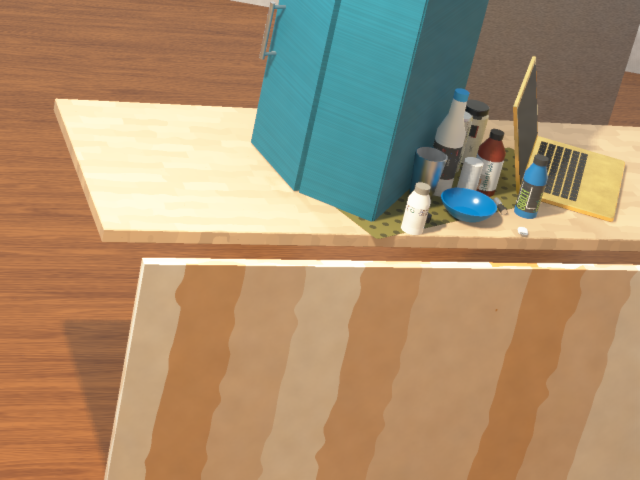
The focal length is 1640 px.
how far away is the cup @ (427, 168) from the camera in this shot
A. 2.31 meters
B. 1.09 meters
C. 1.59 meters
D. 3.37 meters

D

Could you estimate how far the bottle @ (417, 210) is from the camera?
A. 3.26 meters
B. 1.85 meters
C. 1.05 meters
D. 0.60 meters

A

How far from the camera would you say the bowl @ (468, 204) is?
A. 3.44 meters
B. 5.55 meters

A

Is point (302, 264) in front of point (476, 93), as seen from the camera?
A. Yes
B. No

A

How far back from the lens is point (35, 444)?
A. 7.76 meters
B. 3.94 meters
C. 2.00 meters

B

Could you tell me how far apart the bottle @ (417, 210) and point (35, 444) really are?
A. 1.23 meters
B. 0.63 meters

A

